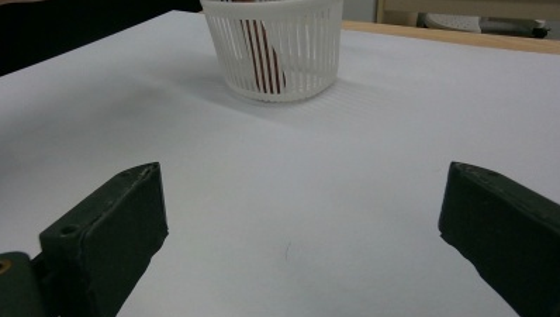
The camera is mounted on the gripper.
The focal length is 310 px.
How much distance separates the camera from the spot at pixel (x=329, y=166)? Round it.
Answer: 23 centimetres
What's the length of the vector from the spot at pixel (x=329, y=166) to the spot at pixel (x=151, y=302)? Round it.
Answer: 14 centimetres
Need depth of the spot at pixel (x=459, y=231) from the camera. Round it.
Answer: 9 centimetres
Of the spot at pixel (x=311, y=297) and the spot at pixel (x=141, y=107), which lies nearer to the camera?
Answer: the spot at pixel (x=311, y=297)
